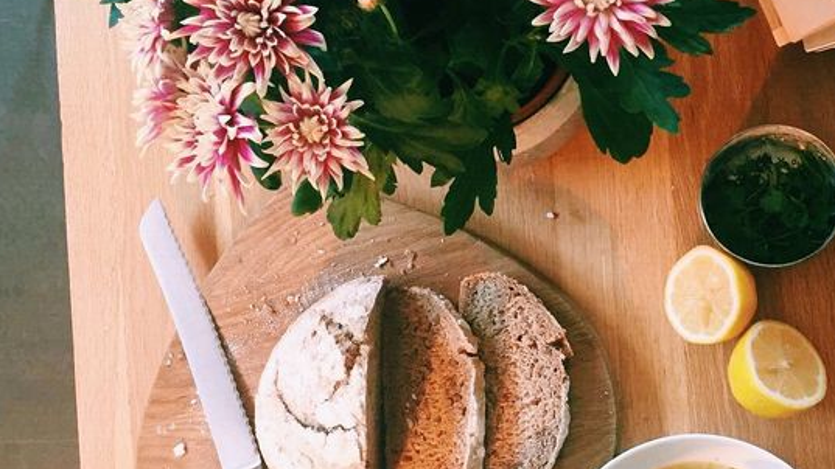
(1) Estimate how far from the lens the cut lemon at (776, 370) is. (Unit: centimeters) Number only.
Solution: 85.0
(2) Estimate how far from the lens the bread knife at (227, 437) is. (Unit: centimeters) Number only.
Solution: 90.7
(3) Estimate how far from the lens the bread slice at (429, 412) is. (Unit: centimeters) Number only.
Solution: 87.9
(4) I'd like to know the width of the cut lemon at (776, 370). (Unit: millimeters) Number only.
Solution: 64
